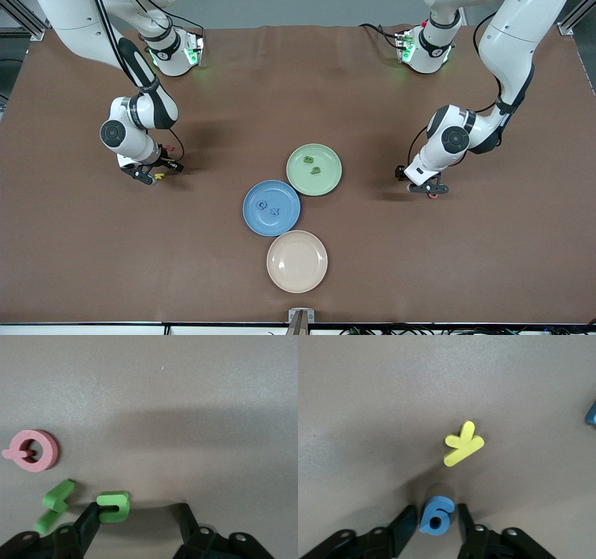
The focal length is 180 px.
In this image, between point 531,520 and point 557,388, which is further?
point 531,520

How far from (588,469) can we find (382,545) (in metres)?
0.16

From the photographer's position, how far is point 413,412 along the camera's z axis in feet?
0.43

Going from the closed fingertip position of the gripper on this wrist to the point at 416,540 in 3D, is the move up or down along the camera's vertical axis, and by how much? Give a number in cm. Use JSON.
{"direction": "down", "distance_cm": 2.1}

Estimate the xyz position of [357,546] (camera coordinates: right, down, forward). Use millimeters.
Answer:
(-53, 58, 104)

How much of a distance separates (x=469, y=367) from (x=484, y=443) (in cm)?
5.4

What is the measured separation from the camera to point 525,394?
13.1 cm

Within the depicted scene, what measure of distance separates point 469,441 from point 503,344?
7.0 cm

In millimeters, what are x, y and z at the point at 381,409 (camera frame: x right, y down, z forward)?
(-48, -28, 129)

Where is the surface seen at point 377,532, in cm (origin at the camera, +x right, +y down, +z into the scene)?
(-4.4, 5.4, 11.3)

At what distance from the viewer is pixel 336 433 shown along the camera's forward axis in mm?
132

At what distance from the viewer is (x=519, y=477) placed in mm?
147

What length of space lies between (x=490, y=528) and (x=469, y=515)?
0.120 ft

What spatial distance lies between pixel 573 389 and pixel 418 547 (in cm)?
17.9

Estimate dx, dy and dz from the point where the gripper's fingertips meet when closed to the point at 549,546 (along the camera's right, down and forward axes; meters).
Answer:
(0.104, 0.031, 0.001)

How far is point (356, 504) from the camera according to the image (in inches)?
5.76

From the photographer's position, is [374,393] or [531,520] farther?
[531,520]

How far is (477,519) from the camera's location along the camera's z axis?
0.15m

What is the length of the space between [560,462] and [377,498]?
15.1cm

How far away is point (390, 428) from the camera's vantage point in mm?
133

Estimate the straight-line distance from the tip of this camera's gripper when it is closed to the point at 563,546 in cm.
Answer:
12.2

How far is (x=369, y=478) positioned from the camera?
0.464 ft

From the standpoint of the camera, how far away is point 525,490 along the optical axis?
0.15 m

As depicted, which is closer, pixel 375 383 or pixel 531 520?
pixel 375 383

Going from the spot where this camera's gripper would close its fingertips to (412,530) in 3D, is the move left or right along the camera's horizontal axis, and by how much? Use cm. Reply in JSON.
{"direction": "left", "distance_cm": 1.9}
